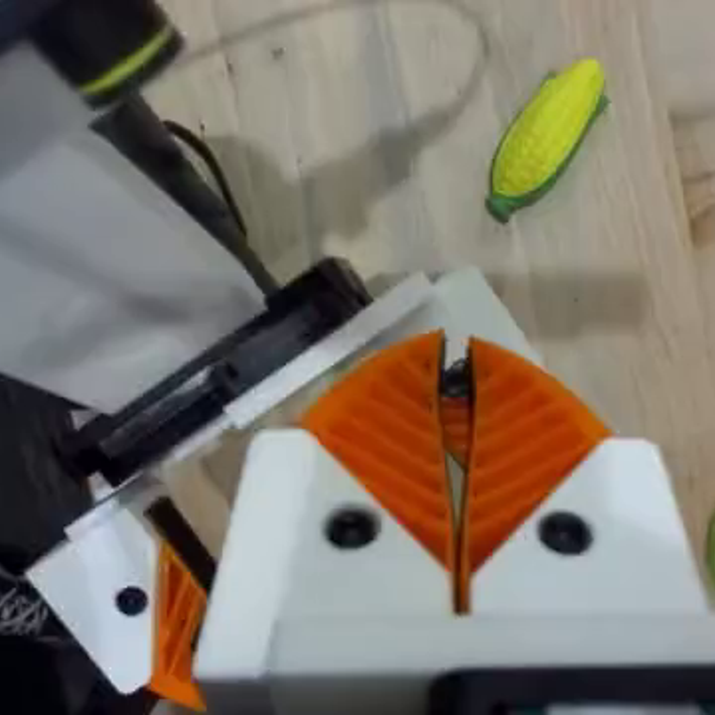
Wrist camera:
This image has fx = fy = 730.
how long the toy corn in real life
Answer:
about 93 millimeters
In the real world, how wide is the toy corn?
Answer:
about 36 millimeters
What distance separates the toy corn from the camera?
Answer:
about 362 millimeters
